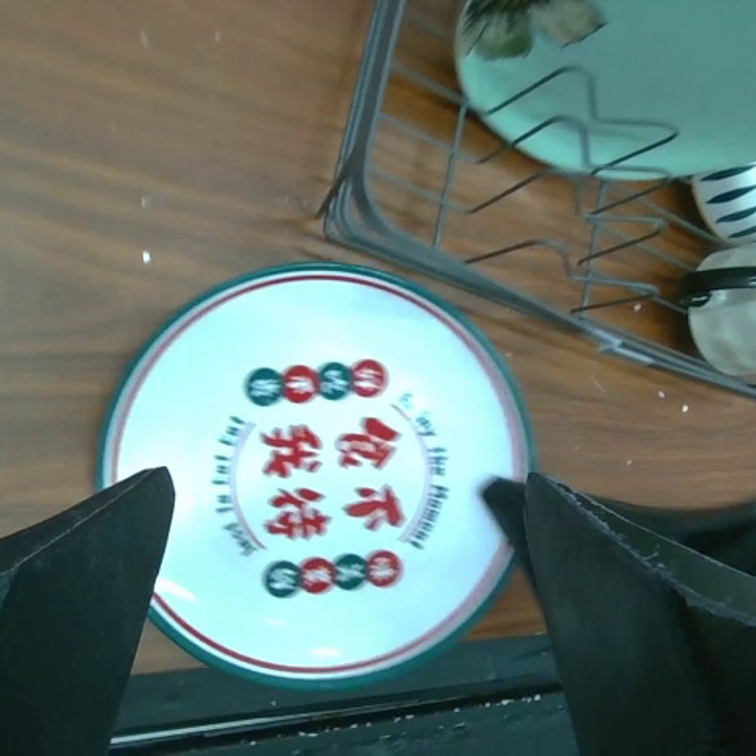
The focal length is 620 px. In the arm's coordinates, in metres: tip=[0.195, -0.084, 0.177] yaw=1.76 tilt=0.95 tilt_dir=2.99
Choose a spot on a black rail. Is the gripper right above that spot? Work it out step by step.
Black rail: pixel (339, 717)
Spot straight below the gripper: (221, 443)
Offset right in the image ≈ 0.067 m
Offset up in the image ≈ -0.149 m
Image right, in the arm's axes = (cos(yaw), sin(yaw)) = (cos(1.76), sin(1.76)) = (-0.188, 0.982)
Image up, in the arm's axes = (-sin(yaw), cos(yaw)) = (-0.982, -0.188)
Move = offset right × image right + offset up × image up = 0.067 × (-0.188, 0.982) + (-0.149) × (-0.982, -0.188) = (0.134, 0.094) m
Target = tip + move = (0.195, -0.084) + (0.134, 0.094) = (0.329, 0.010) m
Length of the move = √(0.134² + 0.094²) = 0.164 m
Lined up (within 0.02 m)? 0.164 ≥ 0.02, so no
